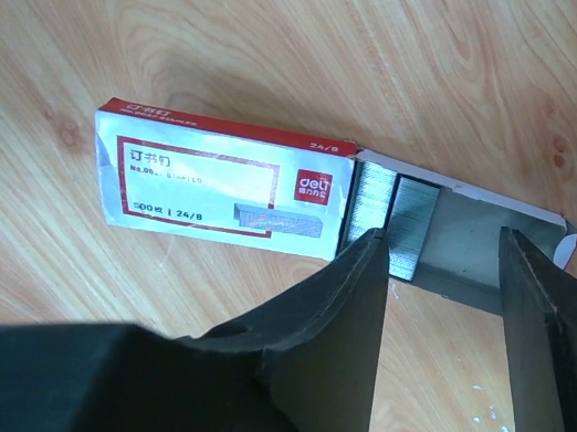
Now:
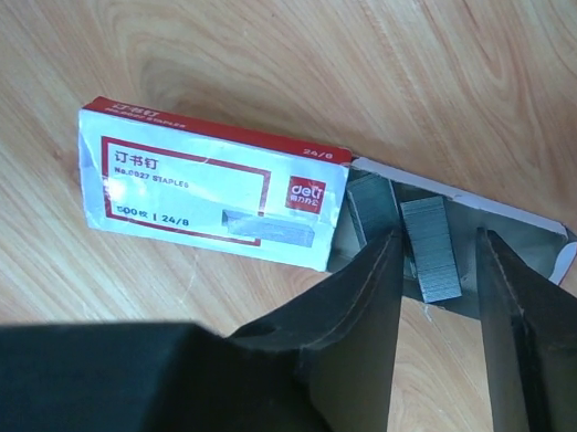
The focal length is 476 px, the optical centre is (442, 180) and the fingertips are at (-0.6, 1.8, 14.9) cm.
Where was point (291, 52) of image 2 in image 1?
[268, 24]
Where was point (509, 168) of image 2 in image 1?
[475, 150]
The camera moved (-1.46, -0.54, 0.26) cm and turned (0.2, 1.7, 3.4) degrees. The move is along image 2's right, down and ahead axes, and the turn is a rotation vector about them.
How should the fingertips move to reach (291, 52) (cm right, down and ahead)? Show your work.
Same point in image 1: (268, 24)
Lens distortion: small
Corrected for the turn = (268, 24) rotated by (-0.2, -1.7, -3.4) degrees = (243, 35)
Parallax in x = 243 − 291 = -48 px
Pixels from centre = 243 − 442 = -199 px
Depth = (focal length × move right − pixels from centre × move ahead) ÷ parallax = (476 × (-1.46) − (-199) × 0.26) ÷ (-48) = (-694.96 − (-51.74)) ÷ (-48) = -643.22 ÷ (-48) = 13.4 cm
Right of the camera = (x − centre x) × depth ÷ focal length = (291 − 442) × 13.4 ÷ 476 = -4.3 cm
Down from the camera = (y − centre y) × depth ÷ focal length = (52 − 180) × 13.4 ÷ 476 = -3.6 cm
Offset = (right, down, depth) − fingertips = (-4.3, -3.6, 13.4) − (-0.6, 1.8, 14.9) = (-3.7, -5.4, -1.5) cm
Between the fingers? no
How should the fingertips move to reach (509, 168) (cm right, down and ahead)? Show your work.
Same point in image 1: (475, 150)
Lens distortion: small
Corrected for the turn = (475, 150) rotated by (-0.2, -1.7, -3.4) degrees = (459, 150)
Parallax in x = 459 − 509 = -50 px
Pixels from centre = 459 − 442 = 17 px
Depth = (focal length × move right − pixels from centre × move ahead) ÷ parallax = (476 × (-1.46) − 17 × 0.26) ÷ (-50) = (-694.96 − 4.42) ÷ (-50) = -699.38 ÷ (-50) = 14.0 cm
Right of the camera = (x − centre x) × depth ÷ focal length = (509 − 442) × 14.0 ÷ 476 = 2.0 cm
Down from the camera = (y − centre y) × depth ÷ focal length = (168 − 180) × 14.0 ÷ 476 = -0.4 cm
Offset = (right, down, depth) − fingertips = (2.0, -0.4, 14.0) − (-0.6, 1.8, 14.9) = (2.6, -2.2, -0.9) cm
Between the fingers? no
